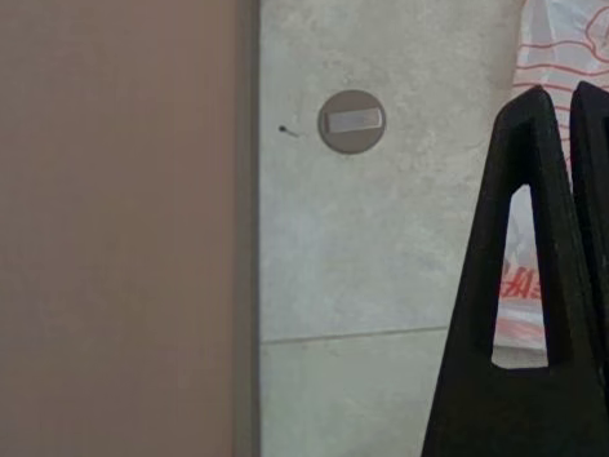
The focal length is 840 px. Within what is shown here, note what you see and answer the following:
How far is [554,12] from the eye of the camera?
0.672 meters

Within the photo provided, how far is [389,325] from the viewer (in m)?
0.700

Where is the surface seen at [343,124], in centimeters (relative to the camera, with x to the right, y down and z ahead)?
(3.5, -9.3, 75.8)

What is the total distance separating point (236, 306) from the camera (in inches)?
26.00

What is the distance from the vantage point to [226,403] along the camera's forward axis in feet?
2.047

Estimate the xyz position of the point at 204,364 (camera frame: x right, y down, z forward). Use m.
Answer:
(-0.062, 0.087, 0.590)

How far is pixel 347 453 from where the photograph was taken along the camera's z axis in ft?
2.232

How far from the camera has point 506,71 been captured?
0.747 metres

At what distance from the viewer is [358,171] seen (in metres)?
0.743

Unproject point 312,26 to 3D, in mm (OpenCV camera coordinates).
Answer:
(8, -189, 792)

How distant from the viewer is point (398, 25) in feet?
2.552

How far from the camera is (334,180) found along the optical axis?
74.4 centimetres
